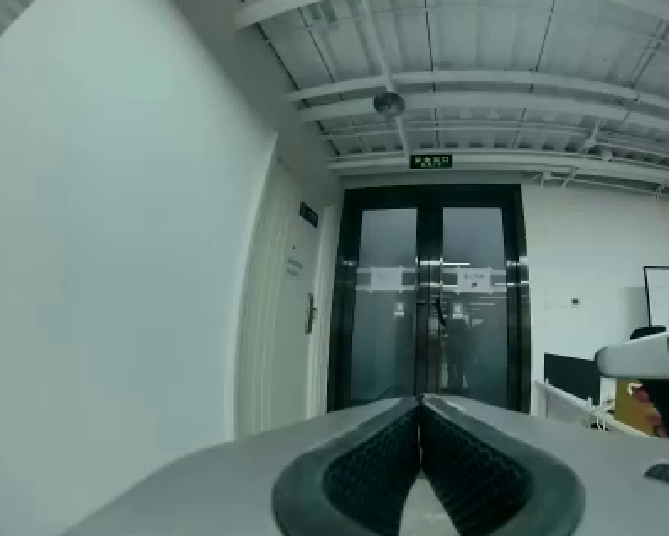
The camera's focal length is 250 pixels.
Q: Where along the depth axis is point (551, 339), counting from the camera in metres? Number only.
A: 1.61
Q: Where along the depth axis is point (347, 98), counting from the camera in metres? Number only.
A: 1.79
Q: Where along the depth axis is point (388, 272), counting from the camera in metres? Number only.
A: 2.51
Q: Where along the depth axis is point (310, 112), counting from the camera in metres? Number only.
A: 1.86
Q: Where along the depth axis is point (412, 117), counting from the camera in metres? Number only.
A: 1.88
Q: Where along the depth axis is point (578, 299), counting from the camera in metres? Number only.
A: 1.56
